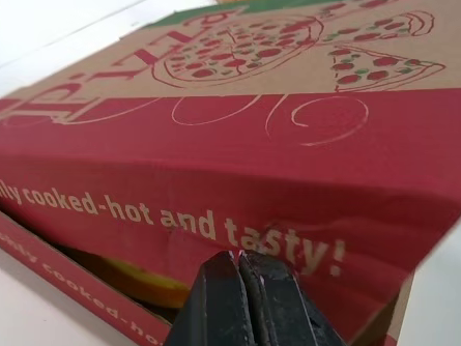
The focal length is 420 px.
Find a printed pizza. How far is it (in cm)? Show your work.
Position in the image: (359, 68)
Edges: (333, 69), (445, 66)
Apparent size = √((445 − 333)² + (69 − 66)²) = 112 px
Physical size ≈ 2.9 cm
Depth = focal length × physical size / apparent size = 420 × 2.9 / 112 = 10.9 cm
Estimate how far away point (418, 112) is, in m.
0.092
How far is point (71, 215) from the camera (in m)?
0.147
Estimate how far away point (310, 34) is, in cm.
15.9
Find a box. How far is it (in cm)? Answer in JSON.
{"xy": [320, 128], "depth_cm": 9.7}
